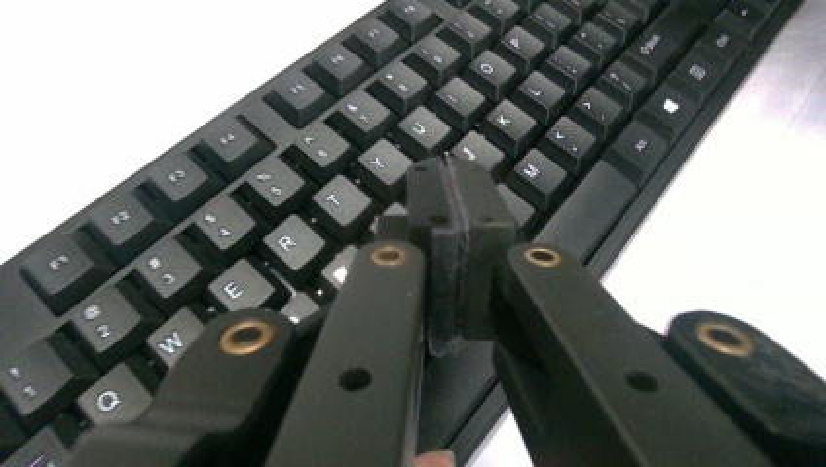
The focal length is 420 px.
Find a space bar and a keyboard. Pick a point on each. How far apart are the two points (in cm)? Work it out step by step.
Space bar: pixel (581, 224), depth: about 13.2 cm
Keyboard: pixel (583, 150), depth: about 14.2 cm
Gap in the image plane: about 2.5 cm
Depth gap = 14.2 - 13.2 = 1.0 cm
Straight-line distance = sqrt(gap in the image plane^2 + depth gap^2) = sqrt(2.5^2 + 1.0^2) = 2.7 cm
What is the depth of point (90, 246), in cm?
11.8
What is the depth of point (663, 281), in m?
0.145
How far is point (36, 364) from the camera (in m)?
0.103
